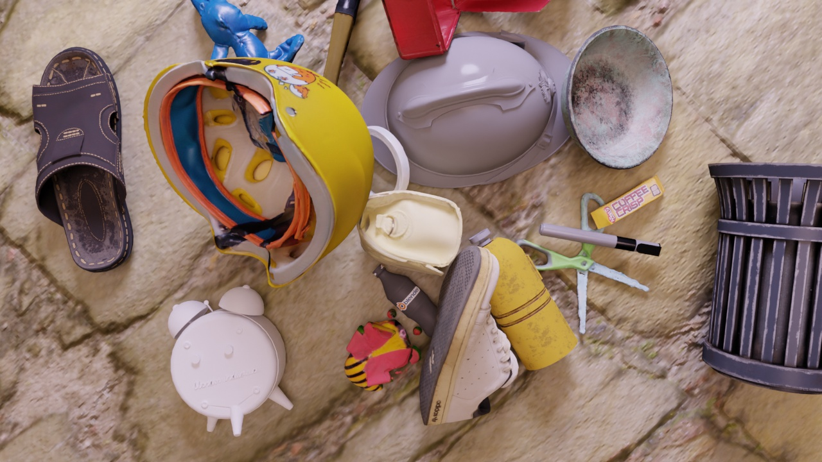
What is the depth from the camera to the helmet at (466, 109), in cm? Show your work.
Opposite edges: (361, 109), (562, 109)
Actual size across the line of sight ≈ 22.4 cm
Size in pixels = 562 - 361 = 201 px
Focal length ≈ 590 px
Distance = focal length × actual size / size in pixels = 590 × 22.4 / 201 = 65.8 cm
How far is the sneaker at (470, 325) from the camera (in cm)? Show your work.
Opposite edges: (481, 247), (439, 424)
Actual size across the line of sight ≈ 20.0 cm
Size in pixels = √((481 - 439)² + (424 - 247)²) = 182 px
Distance = focal length × actual size / size in pixels = 590 × 20.0 / 182 = 64.8 cm
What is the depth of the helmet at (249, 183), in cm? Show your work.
Opposite edges: (151, 153), (373, 153)
Actual size across the line of sight ≈ 22.0 cm
Size in pixels = 373 - 151 = 222 px
Distance = focal length × actual size / size in pixels = 590 × 22.0 / 222 = 58.5 cm
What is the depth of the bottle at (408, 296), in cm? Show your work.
Opposite edges: (375, 267), (435, 323)
Actual size across the line of sight ≈ 9.8 cm
Size in pixels = √((435 - 375)² + (323 - 267)²) = 82 px
Distance = focal length × actual size / size in pixels = 590 × 9.8 / 82 = 70.5 cm
